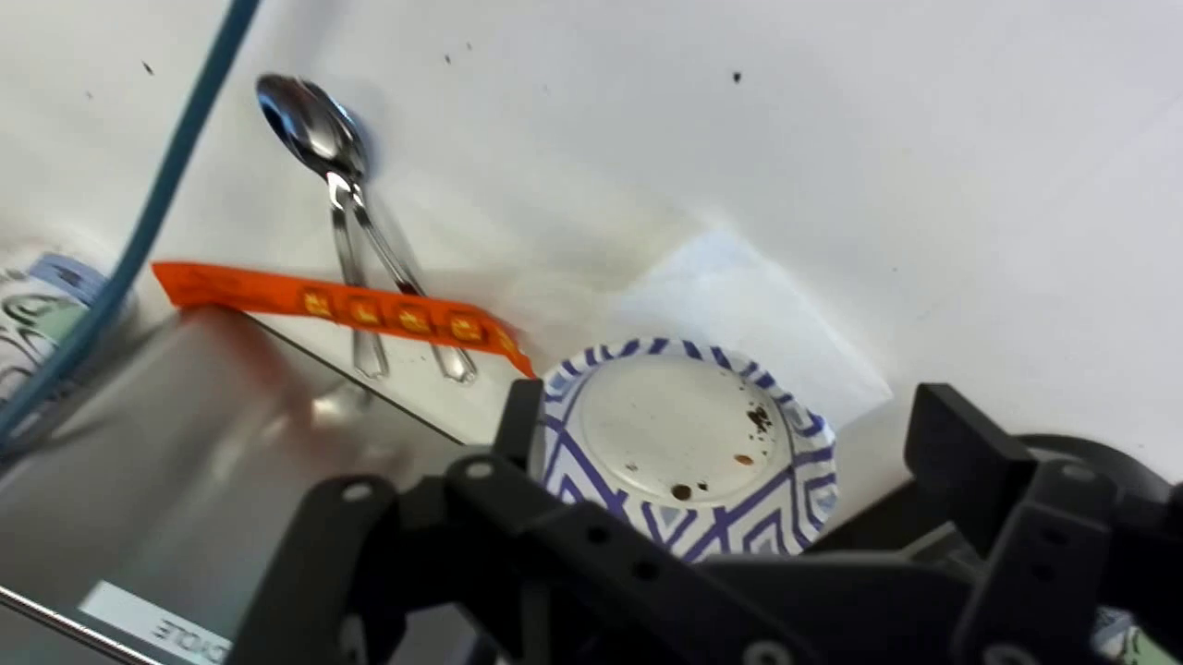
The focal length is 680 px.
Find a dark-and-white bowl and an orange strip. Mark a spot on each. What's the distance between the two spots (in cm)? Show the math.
Dark-and-white bowl: at (661, 417), depth ≈ 35.2 cm
Orange strip: at (236, 288), depth ≈ 35.8 cm
Difference across the image ≈ 23.3 cm
Depth difference = 35.8 - 35.2 = 0.6 cm
Straight-line distance = √(difference across the image² + depth difference²) = √(23.3² + 0.6²) = 23.3 cm
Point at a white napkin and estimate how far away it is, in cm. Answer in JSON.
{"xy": [739, 296], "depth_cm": 30.5}
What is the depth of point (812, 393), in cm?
32.6
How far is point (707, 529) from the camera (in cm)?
36.6
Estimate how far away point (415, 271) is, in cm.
33.5
